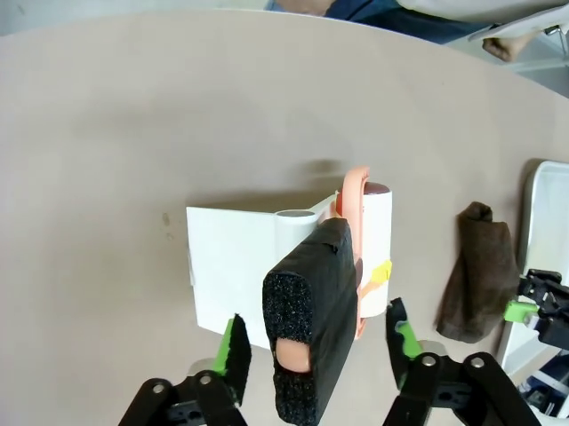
1. What is the true 3D distance from the spot at <332, 169> to the thick black foam-covered handle @ <311, 311> (centimetres)? Roughly is fine.
That's roughly 19 cm.
2. Tell me the distance between the spot at <54, 216> and the spot at <347, 136>. Use centimetres. Roughly is fine.
I'd say 26 cm.
3. What's the depth to the thick black foam-covered handle @ <311, 311> (centimetres)? Roughly is fine.
Roughly 11 cm.
4. Is the distance from the camera to the spot at <434, 197> greater than the distance to the spot at <347, 136>? (yes/no)
yes
5. Camera-to-spot at <293, 413> range (centimetres)? Roughly is fine.
That's 12 cm.
6. nearer the camera? the spot at <156, 154> or the spot at <332, 169>
The spot at <156, 154>, I think.
7. Can you tell how far the spot at <62, 268> is from the camera (centimetres)? Roughly is fine.
Roughly 22 cm.
